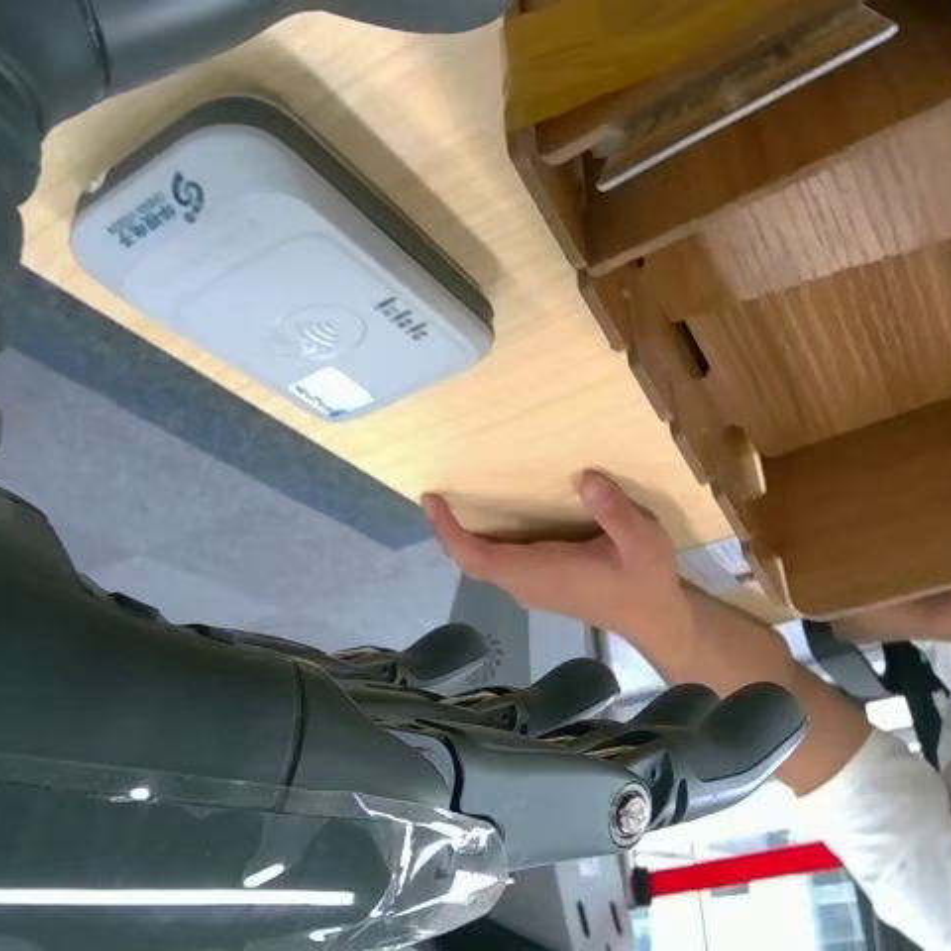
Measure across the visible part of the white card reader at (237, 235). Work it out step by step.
Real span ~ 12.4 cm
Endpoints: (141, 149), (410, 391)
Span in pixels = sqrt((410 - 141)**2 + (391 - 149)**2) = 362 px
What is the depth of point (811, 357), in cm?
27.7
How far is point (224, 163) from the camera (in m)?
0.25
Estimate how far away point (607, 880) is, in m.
1.38
